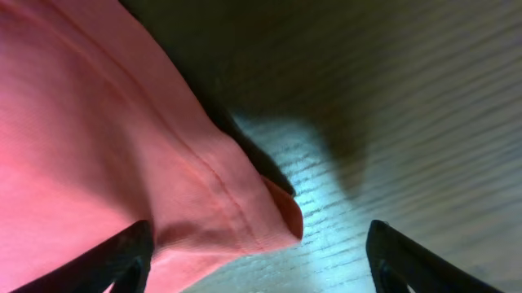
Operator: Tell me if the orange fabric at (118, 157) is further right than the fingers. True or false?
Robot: False.
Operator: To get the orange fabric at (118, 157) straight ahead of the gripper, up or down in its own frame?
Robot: To aim directly at the orange fabric at (118, 157), the end effector must shift, in its own frame, up.
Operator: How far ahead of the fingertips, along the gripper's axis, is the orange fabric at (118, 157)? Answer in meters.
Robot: The remaining forward travel before the fingers are even with the orange fabric at (118, 157) is 0.006 m.
